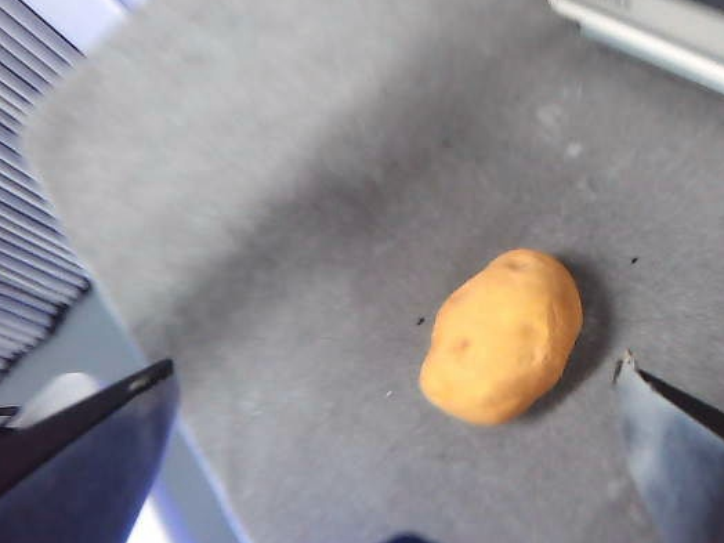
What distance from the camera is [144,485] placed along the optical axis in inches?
4.46

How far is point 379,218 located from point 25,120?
42.2cm

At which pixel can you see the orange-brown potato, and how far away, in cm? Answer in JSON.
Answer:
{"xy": [503, 333], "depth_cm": 28.3}

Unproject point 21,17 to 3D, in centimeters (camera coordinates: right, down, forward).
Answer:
(-62.3, -46.7, 117.2)

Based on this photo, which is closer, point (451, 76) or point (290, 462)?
point (290, 462)

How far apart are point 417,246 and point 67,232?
315 mm

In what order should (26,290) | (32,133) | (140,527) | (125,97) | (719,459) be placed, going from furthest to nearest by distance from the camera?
(26,290) > (32,133) > (125,97) > (140,527) > (719,459)

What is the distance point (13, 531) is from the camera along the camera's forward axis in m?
0.082

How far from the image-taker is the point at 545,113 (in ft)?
1.245

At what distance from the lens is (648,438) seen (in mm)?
111

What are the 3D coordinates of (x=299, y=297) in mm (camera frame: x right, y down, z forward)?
(-40, 17, 405)

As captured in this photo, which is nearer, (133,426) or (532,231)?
(133,426)

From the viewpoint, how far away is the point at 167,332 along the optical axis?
1.444 feet

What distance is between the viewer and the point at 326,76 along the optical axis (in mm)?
476

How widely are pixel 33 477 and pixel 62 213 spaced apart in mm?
509

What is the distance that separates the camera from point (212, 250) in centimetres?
45.4

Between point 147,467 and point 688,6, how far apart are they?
12.30 inches

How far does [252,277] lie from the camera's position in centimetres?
42.9
